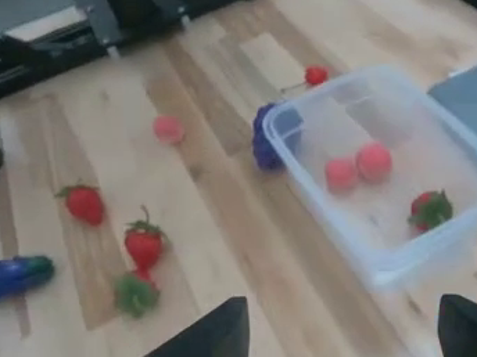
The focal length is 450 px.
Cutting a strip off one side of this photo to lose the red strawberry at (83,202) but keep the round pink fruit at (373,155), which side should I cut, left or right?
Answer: left
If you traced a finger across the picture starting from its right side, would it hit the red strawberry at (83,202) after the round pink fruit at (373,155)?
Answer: yes
